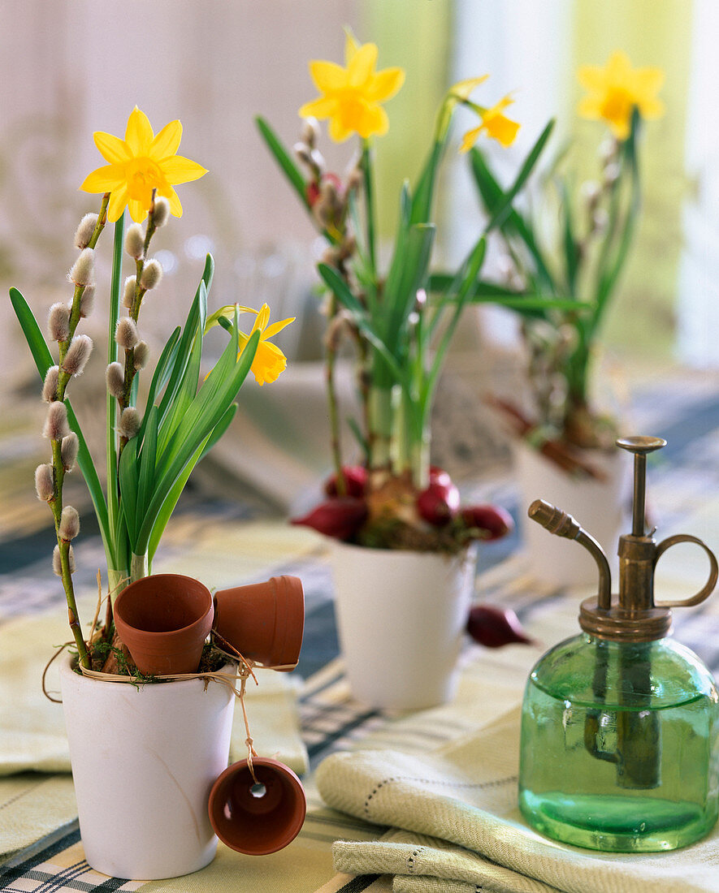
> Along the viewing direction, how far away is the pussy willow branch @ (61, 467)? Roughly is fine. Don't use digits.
Seventy centimetres.
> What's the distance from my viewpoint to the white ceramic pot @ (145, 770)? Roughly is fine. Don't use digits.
Seventy-one centimetres.
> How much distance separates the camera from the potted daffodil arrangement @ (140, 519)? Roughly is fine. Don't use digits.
Seventy-two centimetres.
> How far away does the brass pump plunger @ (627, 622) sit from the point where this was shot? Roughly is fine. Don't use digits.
Seventy-two centimetres.
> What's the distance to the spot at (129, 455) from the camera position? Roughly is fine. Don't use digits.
Seventy centimetres.
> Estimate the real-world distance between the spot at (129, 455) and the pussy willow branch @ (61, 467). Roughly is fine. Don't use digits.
Three centimetres.
